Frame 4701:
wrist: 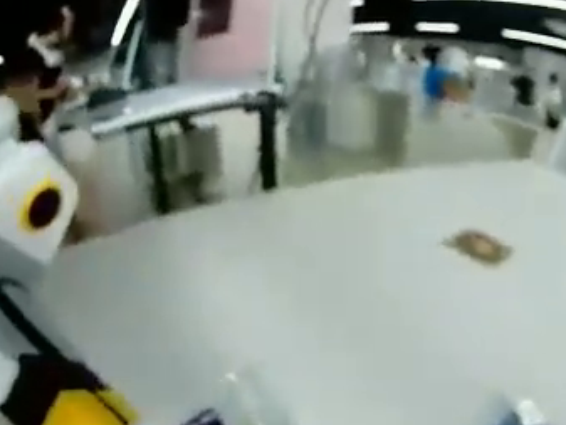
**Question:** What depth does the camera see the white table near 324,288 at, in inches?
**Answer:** 10.8 in

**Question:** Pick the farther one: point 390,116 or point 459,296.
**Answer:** point 390,116

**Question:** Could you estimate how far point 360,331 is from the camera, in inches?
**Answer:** 8.8 in

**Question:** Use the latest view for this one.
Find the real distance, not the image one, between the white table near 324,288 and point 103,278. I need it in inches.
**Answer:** 8.0 in

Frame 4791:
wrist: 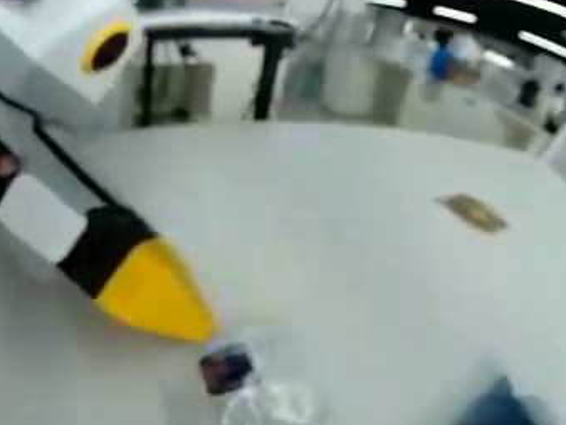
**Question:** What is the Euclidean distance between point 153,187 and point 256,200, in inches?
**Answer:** 3.2 in

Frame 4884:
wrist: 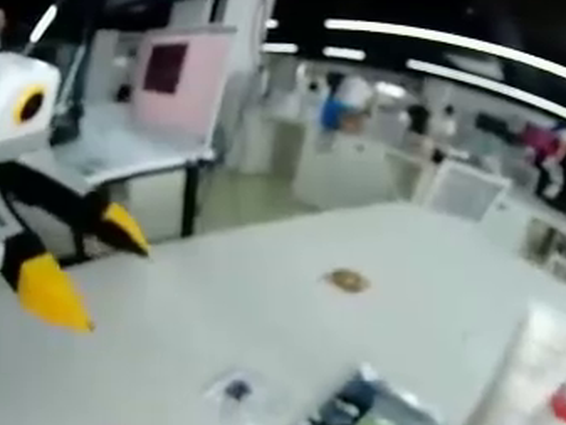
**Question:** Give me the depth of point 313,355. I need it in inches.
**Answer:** 15.0 in

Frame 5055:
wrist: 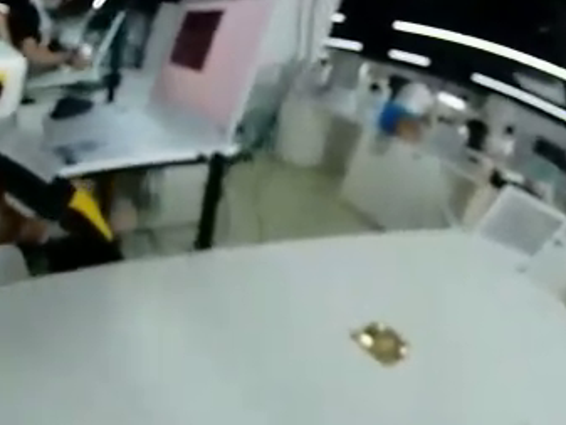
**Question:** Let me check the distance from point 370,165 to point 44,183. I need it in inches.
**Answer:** 102.4 in

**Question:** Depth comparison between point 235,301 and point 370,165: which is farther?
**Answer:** point 370,165

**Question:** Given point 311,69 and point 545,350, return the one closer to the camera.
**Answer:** point 545,350

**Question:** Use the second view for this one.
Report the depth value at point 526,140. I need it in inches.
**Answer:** 74.3 in

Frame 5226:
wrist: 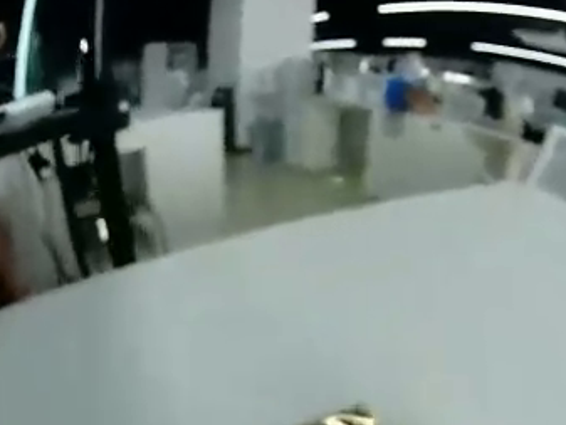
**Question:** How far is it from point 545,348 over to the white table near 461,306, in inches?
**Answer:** 2.2 in

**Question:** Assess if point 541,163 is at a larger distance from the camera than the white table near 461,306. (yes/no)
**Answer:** yes

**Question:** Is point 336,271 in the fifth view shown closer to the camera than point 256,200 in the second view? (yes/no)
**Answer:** yes

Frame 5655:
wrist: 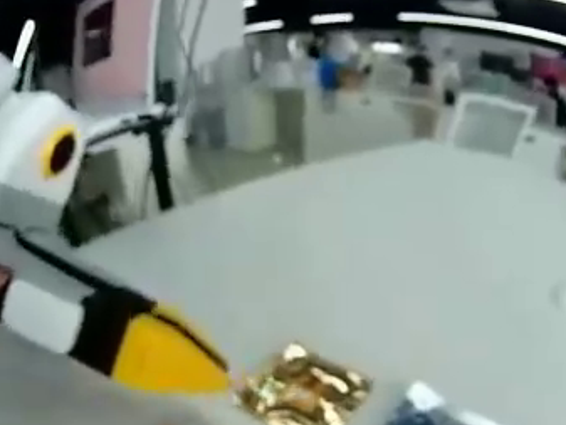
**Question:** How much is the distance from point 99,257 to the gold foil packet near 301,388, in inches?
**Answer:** 11.1 in

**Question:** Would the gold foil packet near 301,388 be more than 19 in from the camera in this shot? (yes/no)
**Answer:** no

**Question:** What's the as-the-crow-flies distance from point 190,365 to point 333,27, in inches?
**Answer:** 184.4 in

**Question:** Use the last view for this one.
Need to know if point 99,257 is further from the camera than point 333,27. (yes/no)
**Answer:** no

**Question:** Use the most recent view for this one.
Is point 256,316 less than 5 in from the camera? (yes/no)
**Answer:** no

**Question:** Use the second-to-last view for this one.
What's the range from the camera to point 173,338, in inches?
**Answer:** 6.4 in

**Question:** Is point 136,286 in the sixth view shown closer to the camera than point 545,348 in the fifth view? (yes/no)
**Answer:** no

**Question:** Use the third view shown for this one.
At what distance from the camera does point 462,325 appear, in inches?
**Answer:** 19.2 in

